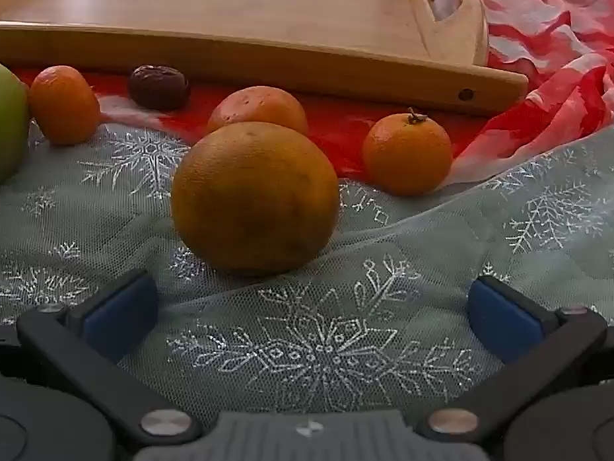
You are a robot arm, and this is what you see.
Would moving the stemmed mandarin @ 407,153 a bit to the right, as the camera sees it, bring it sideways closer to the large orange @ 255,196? no
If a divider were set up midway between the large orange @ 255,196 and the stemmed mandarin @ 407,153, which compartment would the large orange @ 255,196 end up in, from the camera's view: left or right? left
